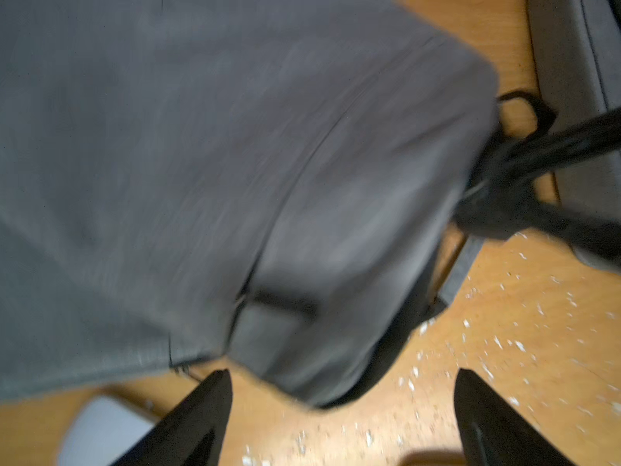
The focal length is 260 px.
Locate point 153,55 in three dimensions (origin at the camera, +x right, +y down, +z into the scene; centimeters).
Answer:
(-12.1, -12.9, 21.1)

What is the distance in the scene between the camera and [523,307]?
25.8cm

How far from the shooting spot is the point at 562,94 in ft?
0.898

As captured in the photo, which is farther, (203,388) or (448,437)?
(448,437)

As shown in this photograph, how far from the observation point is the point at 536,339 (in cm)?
25.2

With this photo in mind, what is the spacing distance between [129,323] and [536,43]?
20.93 inches

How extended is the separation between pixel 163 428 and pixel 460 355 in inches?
10.37

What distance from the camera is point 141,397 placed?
23.1 cm

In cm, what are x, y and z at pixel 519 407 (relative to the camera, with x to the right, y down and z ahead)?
(20.4, 15.9, 23.8)

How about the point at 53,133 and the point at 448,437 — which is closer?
the point at 53,133

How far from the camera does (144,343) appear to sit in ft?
0.713

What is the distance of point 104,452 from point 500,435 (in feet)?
0.898

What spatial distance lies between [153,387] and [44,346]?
0.267 ft

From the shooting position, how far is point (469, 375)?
0.258 feet

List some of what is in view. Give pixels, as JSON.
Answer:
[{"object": "grey laptop bag", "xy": [238, 162]}]

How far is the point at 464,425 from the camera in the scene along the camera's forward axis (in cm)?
7.7

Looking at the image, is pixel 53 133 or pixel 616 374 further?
pixel 616 374

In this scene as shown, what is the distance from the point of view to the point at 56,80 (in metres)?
0.204
